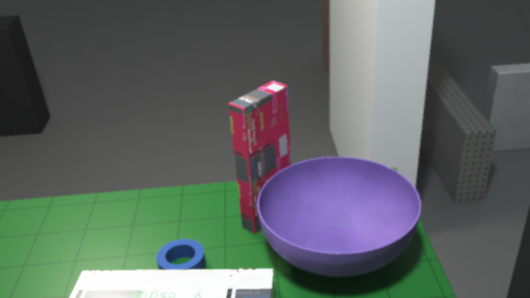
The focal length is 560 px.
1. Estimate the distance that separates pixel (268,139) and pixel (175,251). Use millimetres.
160
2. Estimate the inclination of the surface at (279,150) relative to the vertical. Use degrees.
0
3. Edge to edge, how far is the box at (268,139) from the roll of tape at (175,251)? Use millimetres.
64
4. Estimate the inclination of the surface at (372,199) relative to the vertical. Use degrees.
41
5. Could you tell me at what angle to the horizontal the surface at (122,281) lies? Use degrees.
0
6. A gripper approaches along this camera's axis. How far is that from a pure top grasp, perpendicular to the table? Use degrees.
59
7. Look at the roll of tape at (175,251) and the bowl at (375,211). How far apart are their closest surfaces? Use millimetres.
70
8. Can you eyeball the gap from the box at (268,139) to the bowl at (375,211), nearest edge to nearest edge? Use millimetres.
6
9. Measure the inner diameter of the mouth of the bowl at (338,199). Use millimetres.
169
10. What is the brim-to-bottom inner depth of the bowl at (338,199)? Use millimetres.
67
